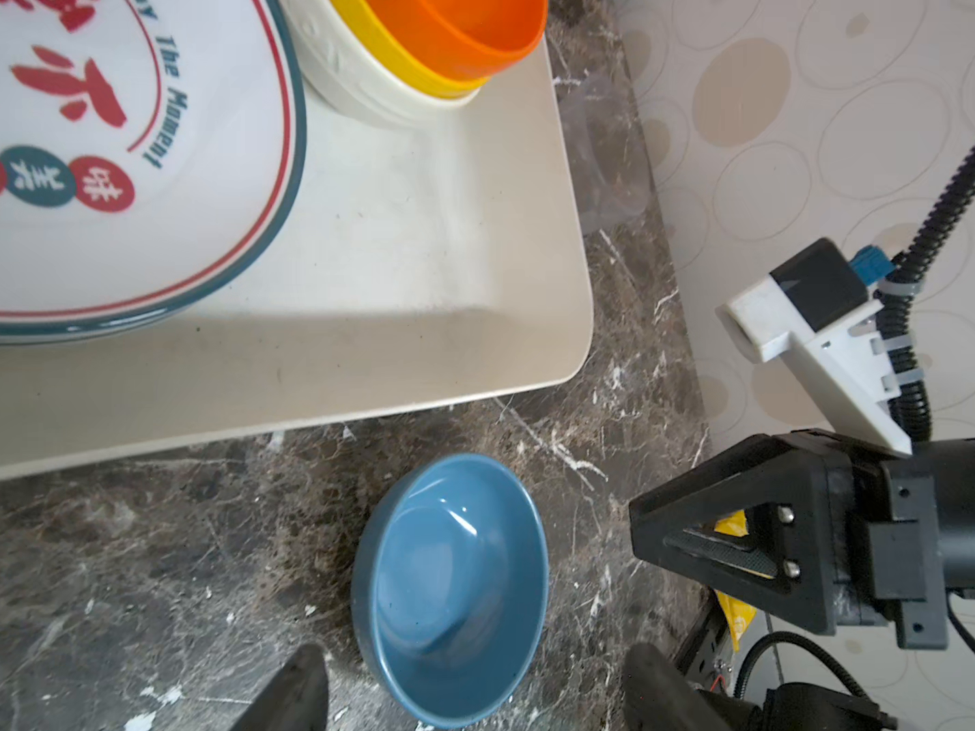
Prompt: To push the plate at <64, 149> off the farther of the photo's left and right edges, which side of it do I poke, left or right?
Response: left

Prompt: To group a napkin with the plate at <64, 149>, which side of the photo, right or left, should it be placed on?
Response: left

